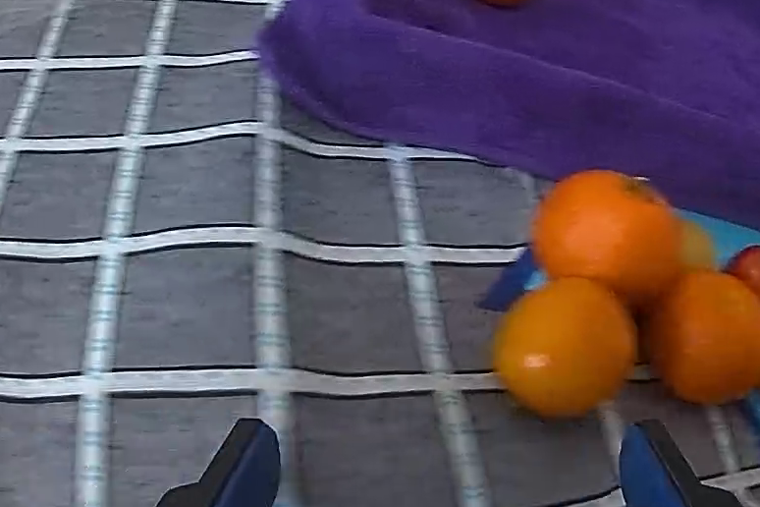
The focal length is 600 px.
Input: From the camera's view, which way should the tangerine at pixel <709, 333> not be slid if it is meant to get closer to the orange at pixel <568, 342> sideways: right or left? Return JSON.
Output: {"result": "right"}
Input: In which direction, left or right, would the tangerine at pixel <709, 333> travel across the frame if it were taken away from the middle? Return JSON.
Output: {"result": "right"}
